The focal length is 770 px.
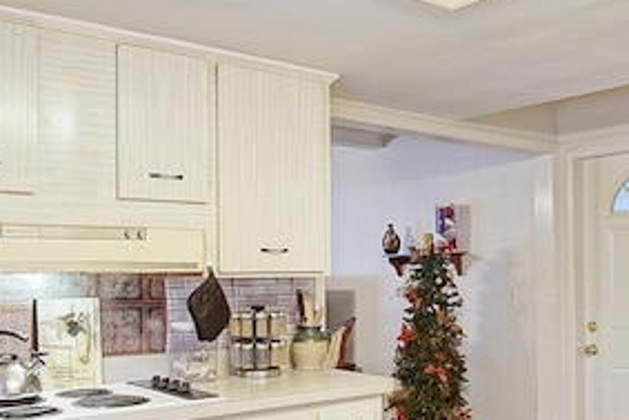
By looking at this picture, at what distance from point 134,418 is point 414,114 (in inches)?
90.3

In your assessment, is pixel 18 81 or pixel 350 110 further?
pixel 350 110

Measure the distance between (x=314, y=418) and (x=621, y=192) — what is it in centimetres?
266

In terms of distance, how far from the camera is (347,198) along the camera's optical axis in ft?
20.7

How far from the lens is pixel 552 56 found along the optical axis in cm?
301

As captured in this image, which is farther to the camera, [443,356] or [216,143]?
[443,356]

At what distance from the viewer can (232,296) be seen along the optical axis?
132 inches

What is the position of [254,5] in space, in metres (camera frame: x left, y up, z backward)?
(0.18, 0.64, -2.51)

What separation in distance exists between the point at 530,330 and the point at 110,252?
9.95 ft

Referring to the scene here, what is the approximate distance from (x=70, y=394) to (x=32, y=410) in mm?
317

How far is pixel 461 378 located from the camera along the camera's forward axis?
16.3ft

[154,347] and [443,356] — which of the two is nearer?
[154,347]

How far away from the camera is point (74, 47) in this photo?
274 centimetres

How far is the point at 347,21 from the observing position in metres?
2.64

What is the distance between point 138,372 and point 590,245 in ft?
9.43

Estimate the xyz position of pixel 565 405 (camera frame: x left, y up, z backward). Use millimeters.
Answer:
(-1543, -1200, -4540)

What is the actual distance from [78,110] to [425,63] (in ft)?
4.34

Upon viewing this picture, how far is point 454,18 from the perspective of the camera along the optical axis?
102 inches

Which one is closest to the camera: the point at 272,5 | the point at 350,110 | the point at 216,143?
the point at 272,5

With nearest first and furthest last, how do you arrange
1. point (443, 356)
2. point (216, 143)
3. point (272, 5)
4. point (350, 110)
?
1. point (272, 5)
2. point (216, 143)
3. point (350, 110)
4. point (443, 356)

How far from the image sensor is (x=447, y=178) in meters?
5.42

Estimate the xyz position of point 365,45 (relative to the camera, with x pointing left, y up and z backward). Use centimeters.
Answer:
(-20, 60, -289)

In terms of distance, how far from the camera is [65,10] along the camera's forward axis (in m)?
2.61
